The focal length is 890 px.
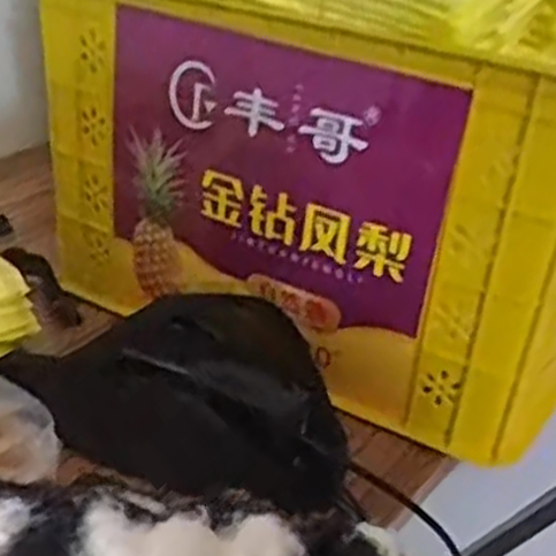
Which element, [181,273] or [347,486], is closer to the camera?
[347,486]

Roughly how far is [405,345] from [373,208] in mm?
106

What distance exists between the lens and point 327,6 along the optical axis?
1.992 feet

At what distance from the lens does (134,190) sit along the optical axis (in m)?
0.75

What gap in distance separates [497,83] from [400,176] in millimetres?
87

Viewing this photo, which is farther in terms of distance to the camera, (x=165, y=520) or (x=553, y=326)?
(x=553, y=326)

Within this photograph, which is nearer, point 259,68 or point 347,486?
point 347,486

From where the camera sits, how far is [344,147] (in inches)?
24.47

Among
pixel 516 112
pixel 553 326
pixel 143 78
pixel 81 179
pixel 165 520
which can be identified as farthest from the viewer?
pixel 81 179

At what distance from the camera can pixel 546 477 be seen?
89.3 centimetres

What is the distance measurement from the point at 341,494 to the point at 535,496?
40.8 centimetres

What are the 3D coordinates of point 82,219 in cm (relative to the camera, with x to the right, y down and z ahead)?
(-17.6, -5.2, 80.4)

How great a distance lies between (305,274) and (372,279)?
0.181ft

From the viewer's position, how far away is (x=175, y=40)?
2.221ft

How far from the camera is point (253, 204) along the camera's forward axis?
67.9cm

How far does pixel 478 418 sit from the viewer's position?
25.67 inches

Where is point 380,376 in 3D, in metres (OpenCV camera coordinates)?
(0.078, 0.076, 0.681)

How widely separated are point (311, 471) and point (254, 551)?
30.6 centimetres

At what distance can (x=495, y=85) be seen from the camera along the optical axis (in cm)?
55.1

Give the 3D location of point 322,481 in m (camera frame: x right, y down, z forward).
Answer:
(0.030, 0.136, 0.587)

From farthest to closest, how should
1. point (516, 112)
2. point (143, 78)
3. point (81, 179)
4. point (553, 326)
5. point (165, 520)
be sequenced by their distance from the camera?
point (81, 179), point (143, 78), point (553, 326), point (516, 112), point (165, 520)

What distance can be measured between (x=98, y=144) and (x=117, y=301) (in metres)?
0.14

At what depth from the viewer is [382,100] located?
1.948 feet
